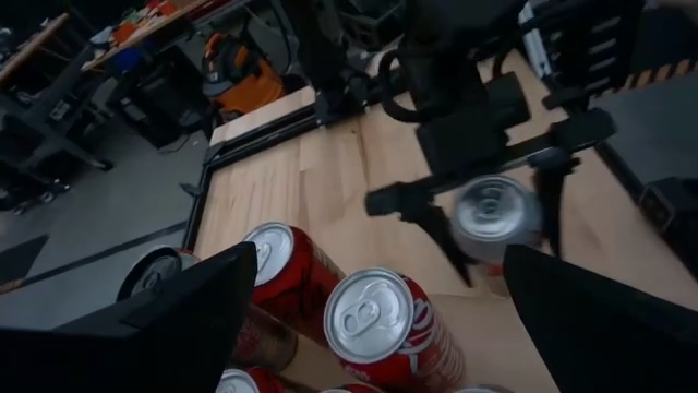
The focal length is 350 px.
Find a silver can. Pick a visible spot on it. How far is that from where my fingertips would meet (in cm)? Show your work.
Where the fingertips would meet: pixel (383, 261), depth ≈ 11.0 cm
Silver can: pixel (497, 216), depth ≈ 24.4 cm
Forward = object depth − fingertip depth = 24.4 − 11.0 = 13.4 cm
Right of the fingertips ≈ 9.1 cm
Down from the fingertips ≈ -0.7 cm
Distance = √(forward² + right² + down²) = √(13.4² + 9.1² + (-0.7)²) = 16.2 cm
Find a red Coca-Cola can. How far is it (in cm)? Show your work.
Location: (390, 340)
Opposite edges: (345, 369), (436, 312)
Span in the image = √((436 − 345)² + (369 − 312)²) = 107 px
Physical span ≈ 5.8 cm
Distance from the camera = focal length × physical span / span in the image = 350 × 5.8 / 107 = 19.0 cm
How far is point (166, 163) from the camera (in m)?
2.840
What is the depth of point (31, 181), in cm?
316.8
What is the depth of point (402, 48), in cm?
26.5
